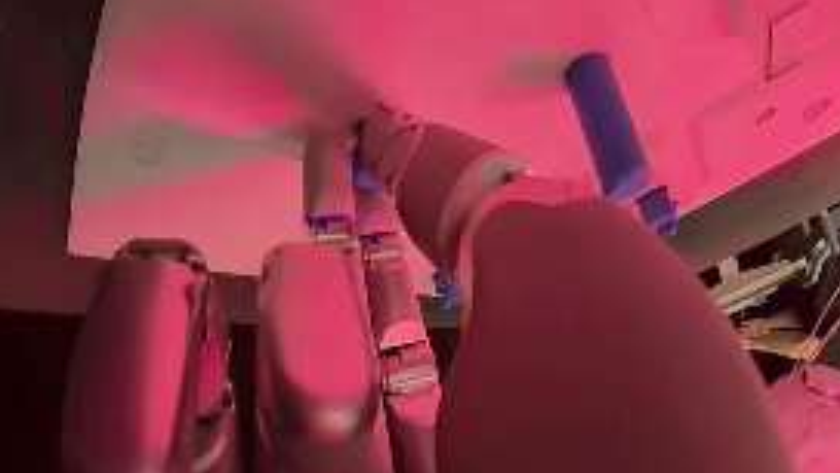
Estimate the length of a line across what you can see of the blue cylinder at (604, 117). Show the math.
True size ≈ 4.3 cm
Edges: (583, 55), (632, 198)
Size in the image = √((632 − 583)² + (198 − 55)²) = 151 px
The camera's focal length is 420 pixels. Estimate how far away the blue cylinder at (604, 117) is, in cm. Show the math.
Depth = focal length × true size / size in the image = 420 × 4.3 / 151 = 12.0 cm
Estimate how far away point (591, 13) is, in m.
0.12
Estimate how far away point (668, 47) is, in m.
0.14
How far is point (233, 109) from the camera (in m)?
0.12
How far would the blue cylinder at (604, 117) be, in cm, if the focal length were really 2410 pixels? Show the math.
Depth = focal length × true size / size in the image = 2410 × 4.3 / 151 = 68.6 cm
